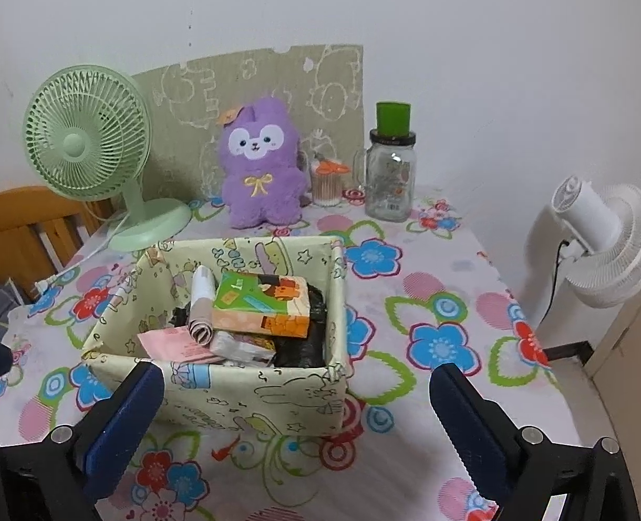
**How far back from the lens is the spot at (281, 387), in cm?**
18.5 centimeters

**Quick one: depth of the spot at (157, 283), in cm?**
30.3 centimeters

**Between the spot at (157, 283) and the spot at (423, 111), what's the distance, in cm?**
53.2 centimeters

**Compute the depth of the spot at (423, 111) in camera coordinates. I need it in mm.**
543 millimeters

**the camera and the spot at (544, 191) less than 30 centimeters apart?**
no

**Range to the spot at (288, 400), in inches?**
7.8 inches

